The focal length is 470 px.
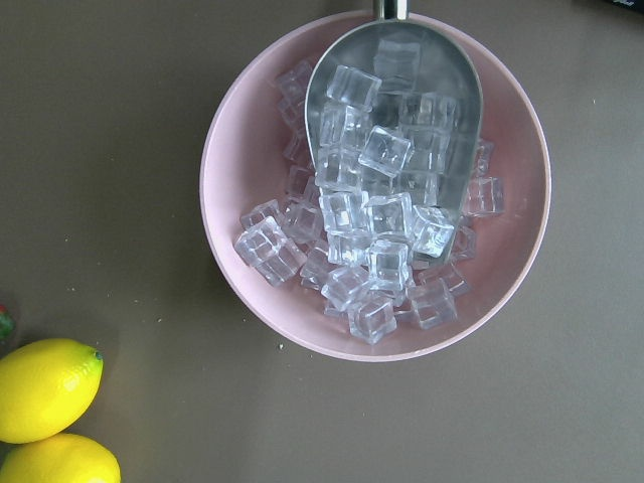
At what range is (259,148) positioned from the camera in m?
0.315

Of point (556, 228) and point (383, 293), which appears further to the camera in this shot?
point (556, 228)

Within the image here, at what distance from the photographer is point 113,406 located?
373 mm

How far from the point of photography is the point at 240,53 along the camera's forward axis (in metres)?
0.361

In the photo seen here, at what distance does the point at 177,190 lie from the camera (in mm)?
366

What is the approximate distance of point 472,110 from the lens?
0.845ft

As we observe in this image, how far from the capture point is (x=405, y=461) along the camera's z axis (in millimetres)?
369

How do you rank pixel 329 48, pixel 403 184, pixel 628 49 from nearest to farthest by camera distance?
1. pixel 329 48
2. pixel 403 184
3. pixel 628 49

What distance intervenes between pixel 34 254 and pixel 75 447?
152mm

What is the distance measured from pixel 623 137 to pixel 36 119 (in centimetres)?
45.6

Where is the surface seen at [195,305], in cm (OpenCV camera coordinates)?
(-10.1, 5.2, 36.9)

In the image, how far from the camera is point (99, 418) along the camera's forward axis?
1.227 ft

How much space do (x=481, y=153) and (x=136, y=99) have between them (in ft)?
0.861

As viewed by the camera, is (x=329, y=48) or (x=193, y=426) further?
(x=193, y=426)

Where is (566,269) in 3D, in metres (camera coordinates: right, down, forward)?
(0.187, 0.023, 0.359)

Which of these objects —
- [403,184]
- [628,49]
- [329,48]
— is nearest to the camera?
[329,48]

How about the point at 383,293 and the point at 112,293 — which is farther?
the point at 112,293

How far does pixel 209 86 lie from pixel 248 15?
0.062m

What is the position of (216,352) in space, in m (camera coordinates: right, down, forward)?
(-0.085, 0.090, 0.370)

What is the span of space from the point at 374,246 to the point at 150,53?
0.239 meters

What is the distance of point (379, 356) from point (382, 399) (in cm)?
11.5

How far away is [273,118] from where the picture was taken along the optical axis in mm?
312

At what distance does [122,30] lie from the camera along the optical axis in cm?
36.3
